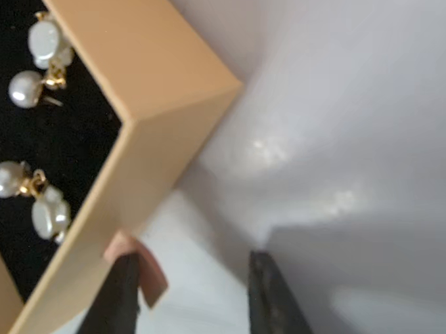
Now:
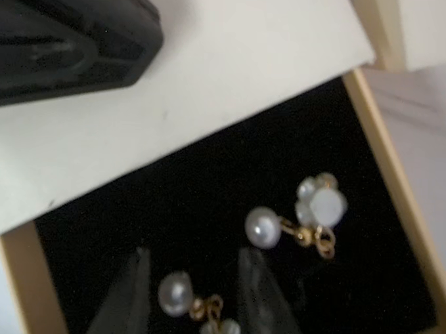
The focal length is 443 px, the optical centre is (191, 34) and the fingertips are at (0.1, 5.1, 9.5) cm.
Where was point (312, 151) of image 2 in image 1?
out of view
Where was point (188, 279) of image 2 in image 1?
[17, 166]
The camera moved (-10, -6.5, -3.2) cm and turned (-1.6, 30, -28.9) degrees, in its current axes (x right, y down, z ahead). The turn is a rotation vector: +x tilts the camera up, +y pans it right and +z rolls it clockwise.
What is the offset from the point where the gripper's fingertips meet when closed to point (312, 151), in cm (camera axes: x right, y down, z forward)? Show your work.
Match in image 1: out of view, so can't triangulate
Depth ~ 10.3 cm
Right of the camera ~ 2.8 cm
Down from the camera ~ 2.5 cm
Offset = (right, down, depth) - fingertips = (2.8, 2.5, 10.3) - (0.1, 5.1, 9.5) = (2.7, -2.6, 0.8) cm
Between the fingers? no
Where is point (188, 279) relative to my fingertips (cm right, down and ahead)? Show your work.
Match in image 1: (17, 166)
Lens distortion: small
Corrected for the turn = (17, 166) rotated by (1.6, -30, 28.9) degrees = (-428, -13)
Disparity in x = -428 - 188 = -616 px
Pixels from centre = -428 - 191 = -619 px
Depth = (focal length * move right - pixels from centre * move ahead) / disparity = (443 * (-10) - (-619) * (-3.2)) / (-616) = (-4430 - 1980.8) / (-616) = -6410.8 / (-616) = 10.4 cm
Right of the camera ~ -0.1 cm
Down from the camera ~ 5.4 cm
Offset = (right, down, depth) - fingertips = (-0.1, 5.4, 10.4) - (0.1, 5.1, 9.5) = (-0.2, 0.3, 0.9) cm
Between the fingers? maybe
